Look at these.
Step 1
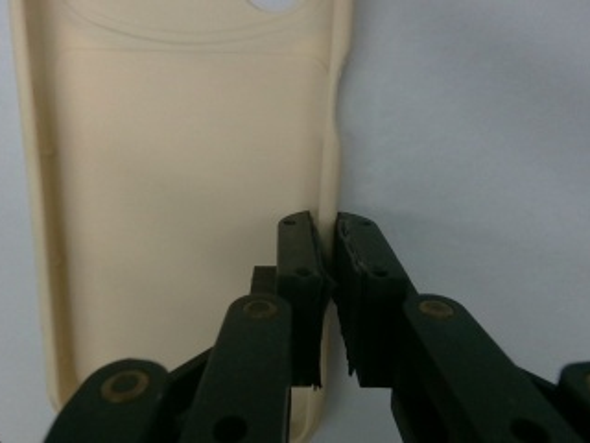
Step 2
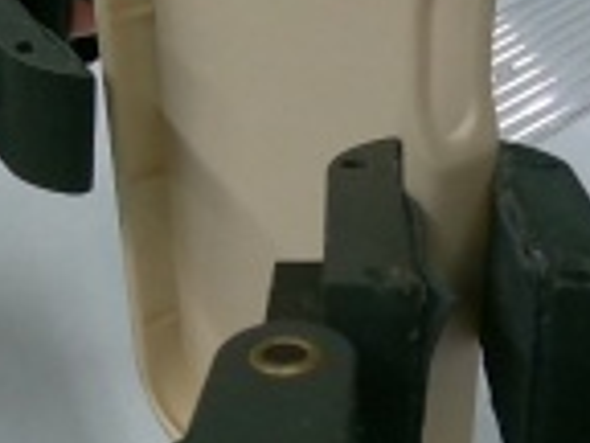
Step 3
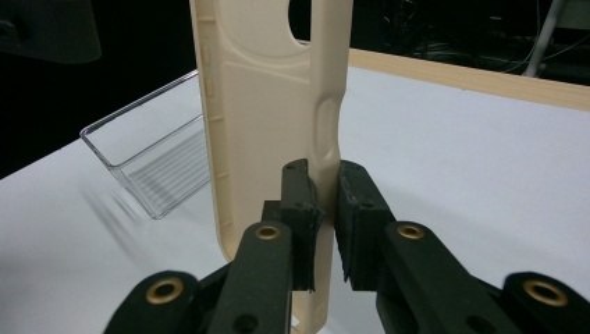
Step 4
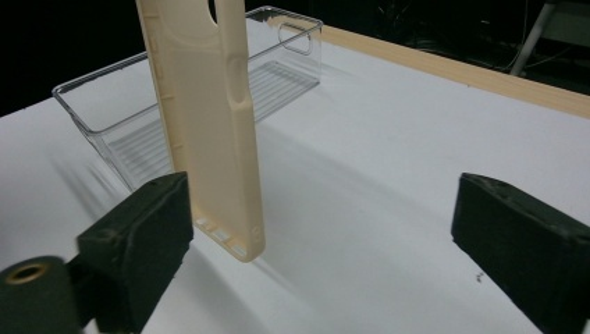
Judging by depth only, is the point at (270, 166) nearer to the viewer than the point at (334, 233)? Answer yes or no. No
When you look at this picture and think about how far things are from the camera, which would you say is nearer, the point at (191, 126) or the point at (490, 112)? In this photo, of the point at (191, 126) and the point at (490, 112), the one closer to the camera is the point at (191, 126).
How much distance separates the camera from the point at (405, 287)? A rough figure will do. From the lens, the point at (405, 287) is about 20cm away.
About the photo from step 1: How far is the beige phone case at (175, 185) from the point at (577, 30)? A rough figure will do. The straight-line distance between the beige phone case at (175, 185) and the point at (577, 30) is 10cm.
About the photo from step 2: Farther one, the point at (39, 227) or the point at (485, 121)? Between the point at (39, 227) and the point at (485, 121), the more distant from the lens is the point at (39, 227).
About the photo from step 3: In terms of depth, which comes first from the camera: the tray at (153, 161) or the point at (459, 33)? Of the two, the tray at (153, 161) and the point at (459, 33), the one nearest the camera is the tray at (153, 161).
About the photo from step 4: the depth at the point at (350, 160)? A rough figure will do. From where the picture was taken, the point at (350, 160) is about 28cm away.
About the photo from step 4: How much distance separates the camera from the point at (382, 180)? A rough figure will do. The point at (382, 180) sits 26cm from the camera.
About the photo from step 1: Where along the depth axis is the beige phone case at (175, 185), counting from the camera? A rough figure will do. Along the camera's viewing axis, the beige phone case at (175, 185) is 10cm out.
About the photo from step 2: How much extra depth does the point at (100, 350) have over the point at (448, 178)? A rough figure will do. The point at (100, 350) is more remote from the camera than the point at (448, 178) by 26cm.
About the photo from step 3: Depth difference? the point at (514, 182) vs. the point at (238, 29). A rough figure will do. Relative to the point at (238, 29), the point at (514, 182) is further back by 16cm.
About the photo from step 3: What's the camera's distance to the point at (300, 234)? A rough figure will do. The point at (300, 234) appears at a camera distance of 7cm.
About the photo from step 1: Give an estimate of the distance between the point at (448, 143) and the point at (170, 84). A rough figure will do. The real-world distance between the point at (448, 143) and the point at (170, 84) is approximately 7cm.
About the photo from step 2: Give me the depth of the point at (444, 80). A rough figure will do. The distance from the camera to the point at (444, 80) is 8cm.
